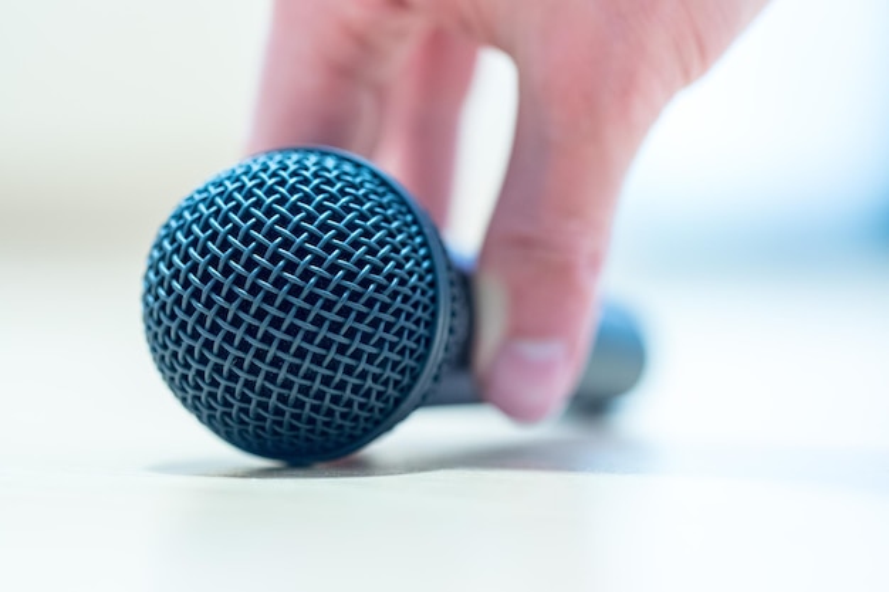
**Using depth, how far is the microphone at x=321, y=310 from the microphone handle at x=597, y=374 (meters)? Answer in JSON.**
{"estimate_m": 0.145}

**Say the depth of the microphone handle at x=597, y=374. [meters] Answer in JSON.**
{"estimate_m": 0.412}

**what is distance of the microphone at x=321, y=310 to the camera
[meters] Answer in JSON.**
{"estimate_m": 0.281}

